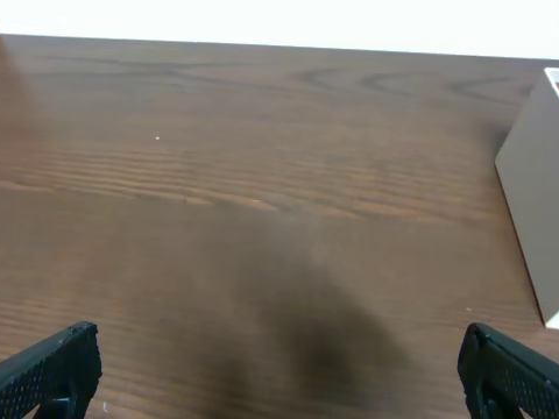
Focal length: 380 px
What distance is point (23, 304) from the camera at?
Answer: About 27.5 cm.
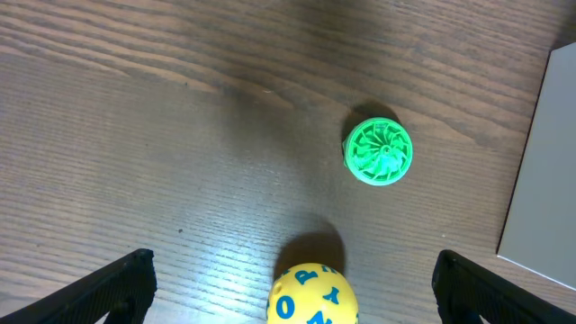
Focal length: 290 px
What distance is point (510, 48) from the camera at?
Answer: About 25.3 cm.
